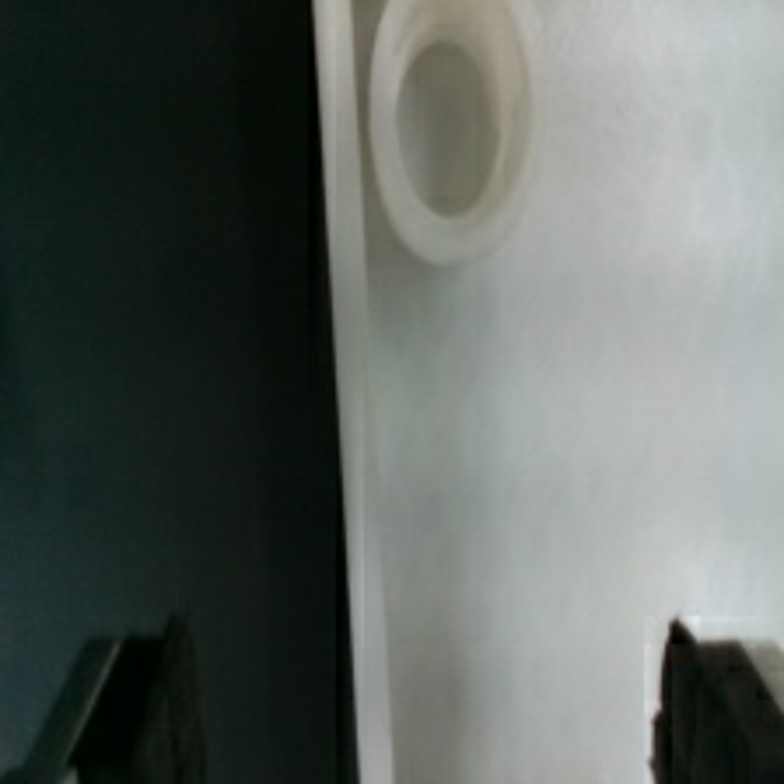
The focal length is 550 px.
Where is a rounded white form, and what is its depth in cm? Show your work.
Position in the image: (495, 43)
Endpoints: (372, 133), (530, 133)
Size in pixels = 530 - 372 = 158 px
Physical size ~ 3.0 cm
Distance from the camera = focal length * physical size / size in pixels = 550 * 3.0 / 158 = 10.4 cm
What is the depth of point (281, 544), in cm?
13.5
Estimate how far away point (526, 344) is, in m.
0.131
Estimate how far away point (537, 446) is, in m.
0.133
